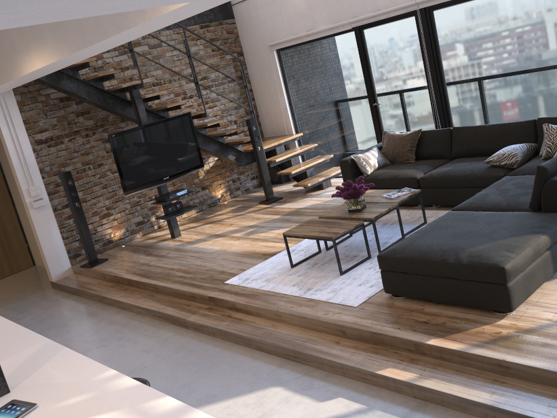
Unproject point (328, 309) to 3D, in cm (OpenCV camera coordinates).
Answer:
(37, 76, 453)

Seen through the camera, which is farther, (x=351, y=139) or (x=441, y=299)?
(x=351, y=139)

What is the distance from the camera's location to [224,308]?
5299mm

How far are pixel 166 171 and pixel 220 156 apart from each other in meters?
1.28

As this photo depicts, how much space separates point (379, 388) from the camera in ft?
12.2

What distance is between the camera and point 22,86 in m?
7.25

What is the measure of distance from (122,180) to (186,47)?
1.94 metres

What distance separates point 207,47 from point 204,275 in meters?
4.33

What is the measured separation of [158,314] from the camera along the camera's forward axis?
567 cm

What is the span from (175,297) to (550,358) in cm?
363

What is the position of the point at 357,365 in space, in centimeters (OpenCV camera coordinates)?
(50, 99, 385)

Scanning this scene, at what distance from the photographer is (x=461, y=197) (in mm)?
6060

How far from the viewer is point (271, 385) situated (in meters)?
4.06

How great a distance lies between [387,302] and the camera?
440cm

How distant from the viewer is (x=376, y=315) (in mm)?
4243

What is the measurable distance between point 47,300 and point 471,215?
507cm

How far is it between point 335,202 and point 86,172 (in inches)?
128

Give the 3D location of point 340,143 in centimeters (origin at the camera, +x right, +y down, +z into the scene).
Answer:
(90, -95, 877)

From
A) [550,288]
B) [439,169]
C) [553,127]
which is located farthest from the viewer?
[439,169]

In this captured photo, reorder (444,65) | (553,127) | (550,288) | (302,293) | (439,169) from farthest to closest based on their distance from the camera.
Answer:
(444,65), (439,169), (553,127), (302,293), (550,288)

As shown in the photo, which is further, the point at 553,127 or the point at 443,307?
the point at 553,127

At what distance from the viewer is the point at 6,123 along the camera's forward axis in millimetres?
7146

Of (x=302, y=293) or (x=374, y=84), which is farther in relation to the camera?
(x=374, y=84)
